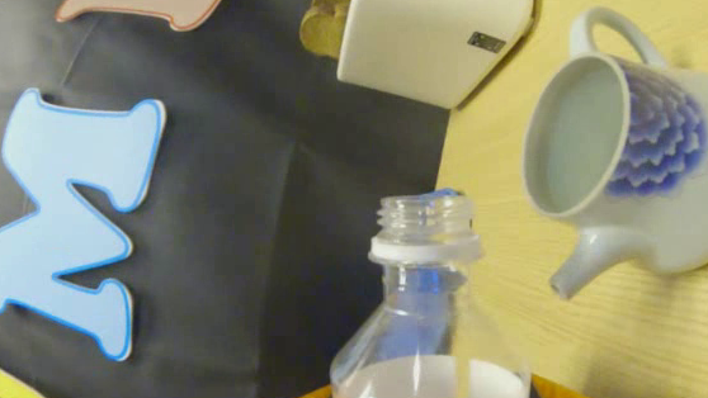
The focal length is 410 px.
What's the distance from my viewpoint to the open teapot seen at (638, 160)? 7.8cm
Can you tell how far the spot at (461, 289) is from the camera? 10.5cm
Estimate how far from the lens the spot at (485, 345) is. 10.0cm
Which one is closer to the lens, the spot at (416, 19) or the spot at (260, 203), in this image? the spot at (416, 19)
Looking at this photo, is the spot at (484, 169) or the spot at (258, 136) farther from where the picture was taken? the spot at (258, 136)
